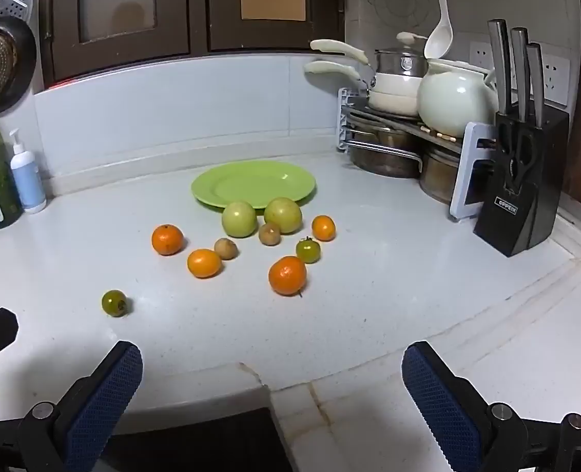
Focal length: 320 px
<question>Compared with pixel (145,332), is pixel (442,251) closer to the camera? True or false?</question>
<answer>false</answer>
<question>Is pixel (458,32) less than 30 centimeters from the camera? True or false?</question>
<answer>false</answer>
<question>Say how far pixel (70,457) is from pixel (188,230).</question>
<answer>42 centimeters</answer>
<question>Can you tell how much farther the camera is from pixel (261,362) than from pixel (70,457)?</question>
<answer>21 centimeters</answer>
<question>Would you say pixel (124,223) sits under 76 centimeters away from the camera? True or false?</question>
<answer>true</answer>
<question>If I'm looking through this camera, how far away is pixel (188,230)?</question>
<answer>45 centimeters</answer>
